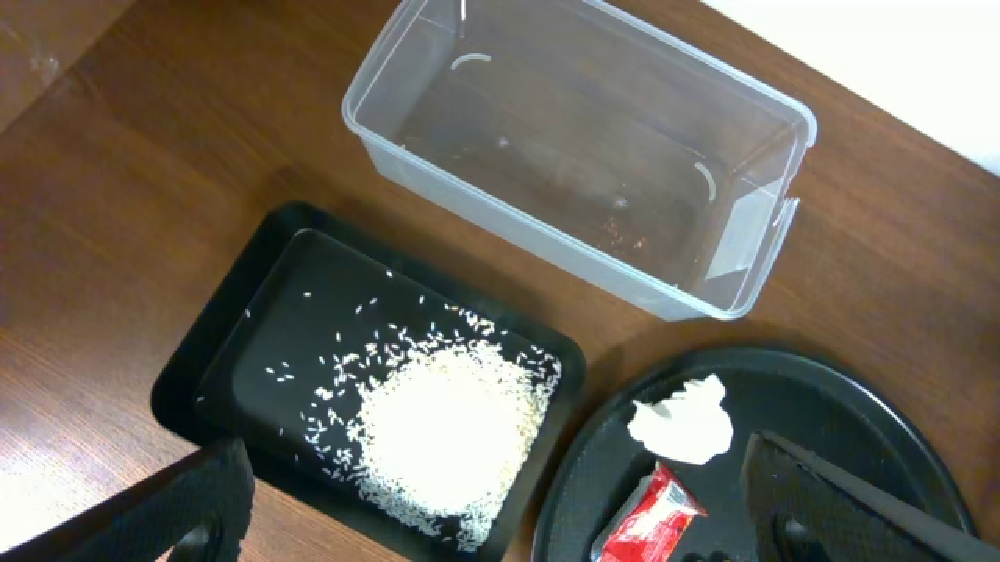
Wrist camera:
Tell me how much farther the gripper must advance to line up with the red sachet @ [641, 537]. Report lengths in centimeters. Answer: 18.8 centimeters.
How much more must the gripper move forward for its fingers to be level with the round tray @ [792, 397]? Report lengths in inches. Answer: 10.8 inches.
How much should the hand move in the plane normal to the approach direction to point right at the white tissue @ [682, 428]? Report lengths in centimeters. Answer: Right by 13.5 centimeters / down by 19.3 centimeters.
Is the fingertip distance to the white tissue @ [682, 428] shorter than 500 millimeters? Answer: Yes.
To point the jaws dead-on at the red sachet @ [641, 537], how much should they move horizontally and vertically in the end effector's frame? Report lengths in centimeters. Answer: Right by 10.6 centimeters / down by 27.0 centimeters.
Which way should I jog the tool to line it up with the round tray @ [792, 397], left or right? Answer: Right.
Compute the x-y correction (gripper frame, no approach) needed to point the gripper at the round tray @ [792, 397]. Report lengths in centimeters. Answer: Right by 24.9 centimeters / down by 20.6 centimeters.
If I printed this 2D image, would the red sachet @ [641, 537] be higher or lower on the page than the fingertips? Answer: Lower.
